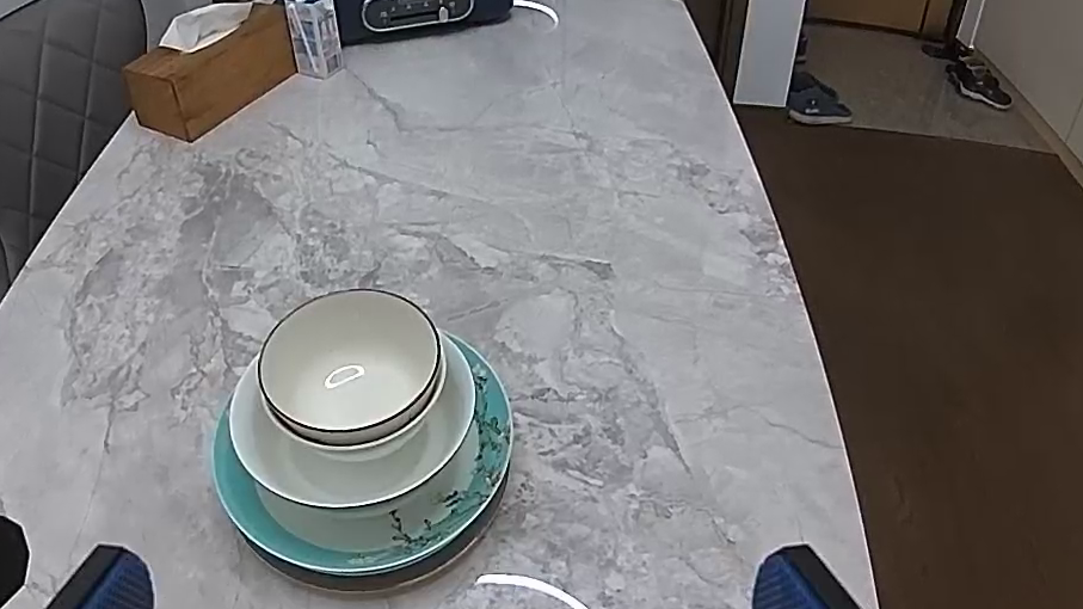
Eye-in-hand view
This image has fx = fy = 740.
Starting at the middle of the photo, does the path to the larger pale bowl at (351, 362) head towards or away from the right border? away from
Suppose the white deep plate at (299, 471) gets flicked horizontally so it leaves the picture as soon as possible. Does it go left or right? left
After exchanging the two side halves of this picture, would the left half contain the wooden box at (179, 93)? no
